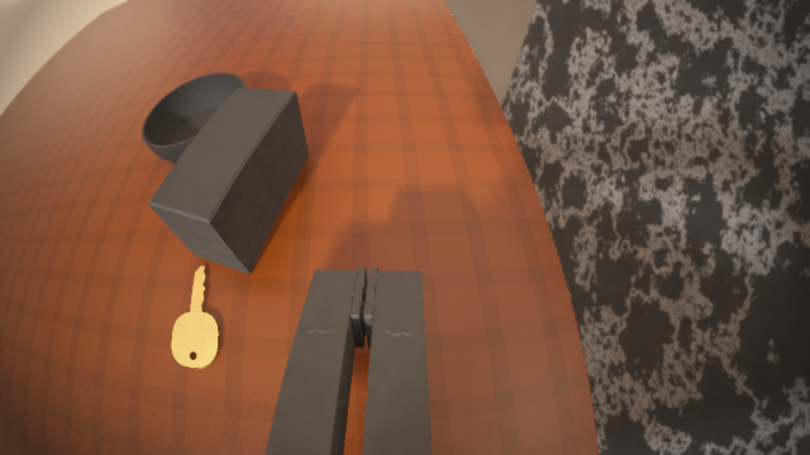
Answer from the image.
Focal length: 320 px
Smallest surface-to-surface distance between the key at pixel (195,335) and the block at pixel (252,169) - 0.4 cm
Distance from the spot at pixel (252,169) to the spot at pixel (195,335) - 7.7 cm
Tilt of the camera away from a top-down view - 32°
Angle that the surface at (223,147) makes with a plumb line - 90°
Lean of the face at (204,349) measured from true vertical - 90°
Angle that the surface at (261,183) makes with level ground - 90°
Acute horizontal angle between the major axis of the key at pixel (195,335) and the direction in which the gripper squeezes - 82°
